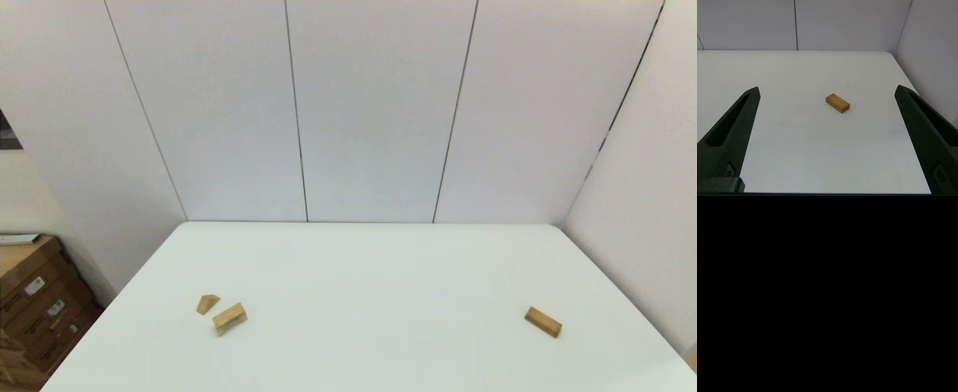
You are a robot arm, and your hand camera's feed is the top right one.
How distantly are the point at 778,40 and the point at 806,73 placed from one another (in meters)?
0.213

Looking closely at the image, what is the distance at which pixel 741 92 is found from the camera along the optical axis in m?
0.475

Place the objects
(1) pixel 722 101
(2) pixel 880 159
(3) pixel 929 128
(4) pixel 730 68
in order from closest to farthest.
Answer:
(3) pixel 929 128 < (2) pixel 880 159 < (1) pixel 722 101 < (4) pixel 730 68

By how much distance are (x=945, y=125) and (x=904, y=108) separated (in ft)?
0.089

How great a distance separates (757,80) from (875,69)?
389mm

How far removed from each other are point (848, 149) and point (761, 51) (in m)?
0.530

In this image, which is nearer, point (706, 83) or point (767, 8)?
point (706, 83)

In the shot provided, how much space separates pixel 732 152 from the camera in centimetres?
7.6

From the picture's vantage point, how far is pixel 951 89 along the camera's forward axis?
0.424 metres

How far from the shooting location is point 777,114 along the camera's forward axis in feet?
1.363

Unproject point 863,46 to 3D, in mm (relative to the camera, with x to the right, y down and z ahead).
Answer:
(139, -200, 705)

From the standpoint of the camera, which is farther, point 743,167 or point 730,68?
point 730,68

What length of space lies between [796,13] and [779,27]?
8.4cm

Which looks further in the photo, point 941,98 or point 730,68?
point 730,68

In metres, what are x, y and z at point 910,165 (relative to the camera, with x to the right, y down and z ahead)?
(0.151, 0.124, 0.336)

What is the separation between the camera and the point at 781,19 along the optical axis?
24.26 inches

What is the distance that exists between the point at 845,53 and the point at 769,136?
1.505 ft

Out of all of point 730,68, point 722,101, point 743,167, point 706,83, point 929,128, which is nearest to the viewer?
point 929,128

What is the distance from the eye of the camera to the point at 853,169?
0.321m

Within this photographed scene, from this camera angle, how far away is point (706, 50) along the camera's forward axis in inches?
26.36

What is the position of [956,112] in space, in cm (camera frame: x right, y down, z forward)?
(27.9, 3.2, 40.9)

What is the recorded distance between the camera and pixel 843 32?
2.170 feet

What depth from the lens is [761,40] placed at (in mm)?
661
